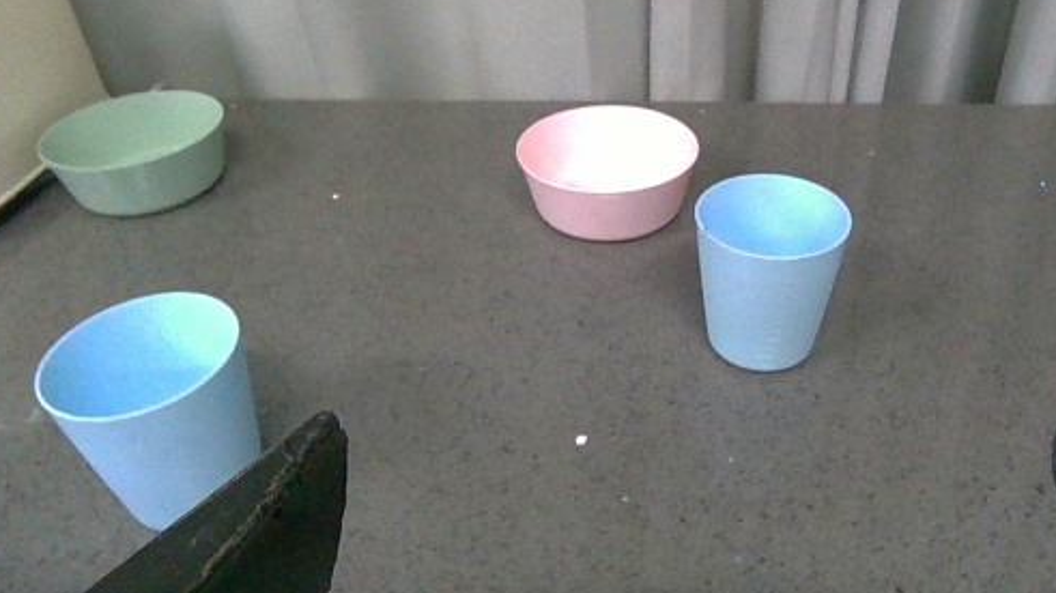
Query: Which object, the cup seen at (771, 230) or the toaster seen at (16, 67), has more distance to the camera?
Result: toaster
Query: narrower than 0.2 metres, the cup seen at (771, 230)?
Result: yes
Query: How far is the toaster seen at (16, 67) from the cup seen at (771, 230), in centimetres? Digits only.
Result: 54.0
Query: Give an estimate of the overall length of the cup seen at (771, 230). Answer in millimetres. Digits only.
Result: 103
